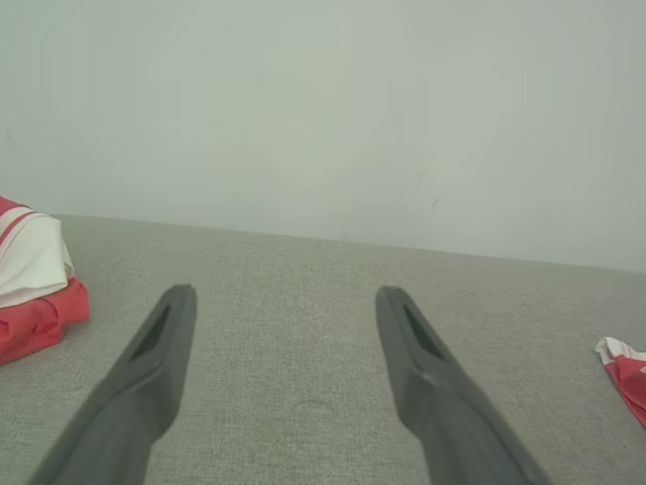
| camera range to the spot at pixel <74, 139> | 0.574m. |
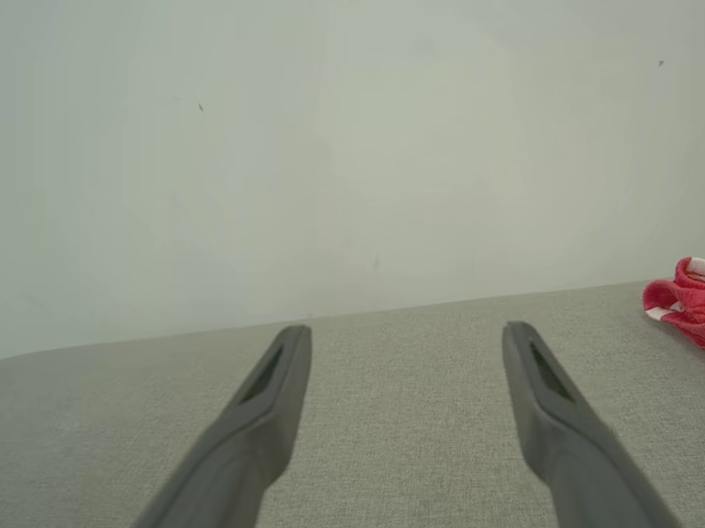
| camera range to the spot at pixel <693, 159> | 0.553m. |
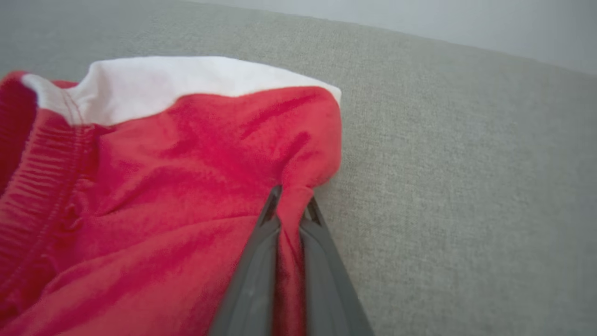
| camera range to the spot at pixel <532, 79> | 0.193m. |
